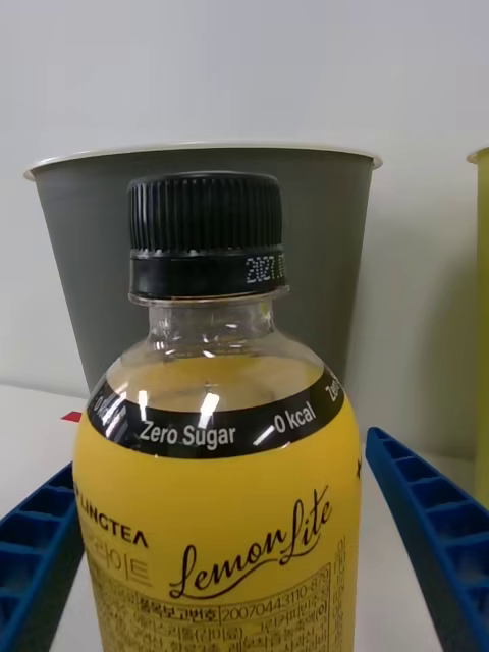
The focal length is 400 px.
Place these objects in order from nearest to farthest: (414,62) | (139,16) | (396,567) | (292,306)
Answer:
1. (292,306)
2. (396,567)
3. (414,62)
4. (139,16)

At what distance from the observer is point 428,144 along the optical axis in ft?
0.940

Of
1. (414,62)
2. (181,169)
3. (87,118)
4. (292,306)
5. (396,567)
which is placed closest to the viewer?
(181,169)

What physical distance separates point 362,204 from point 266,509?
17.5cm

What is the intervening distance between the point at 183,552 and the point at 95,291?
14.7cm

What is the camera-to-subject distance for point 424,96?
0.279m

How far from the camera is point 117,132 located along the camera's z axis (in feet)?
1.197

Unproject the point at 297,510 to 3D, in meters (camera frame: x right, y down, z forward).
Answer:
(0.011, 0.038, 0.082)

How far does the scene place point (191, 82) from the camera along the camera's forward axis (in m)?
0.329

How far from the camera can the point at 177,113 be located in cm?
34.0

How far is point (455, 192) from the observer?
0.290 meters

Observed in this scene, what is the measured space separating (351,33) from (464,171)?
12.7cm

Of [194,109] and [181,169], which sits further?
[194,109]

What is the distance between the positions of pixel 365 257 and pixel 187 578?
29.0 cm

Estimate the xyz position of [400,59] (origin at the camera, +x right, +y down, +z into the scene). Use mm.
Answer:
(111, -187, 277)

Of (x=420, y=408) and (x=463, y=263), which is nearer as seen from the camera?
(x=463, y=263)

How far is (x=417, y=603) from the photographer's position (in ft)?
0.690

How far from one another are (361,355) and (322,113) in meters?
0.199

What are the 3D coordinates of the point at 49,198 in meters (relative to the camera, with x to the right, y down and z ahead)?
(-0.093, -0.062, 0.191)

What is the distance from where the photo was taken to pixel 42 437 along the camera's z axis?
393 millimetres

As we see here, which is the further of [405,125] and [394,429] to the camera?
[394,429]

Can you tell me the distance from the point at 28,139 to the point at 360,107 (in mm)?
322

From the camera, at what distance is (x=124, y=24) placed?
1.092ft
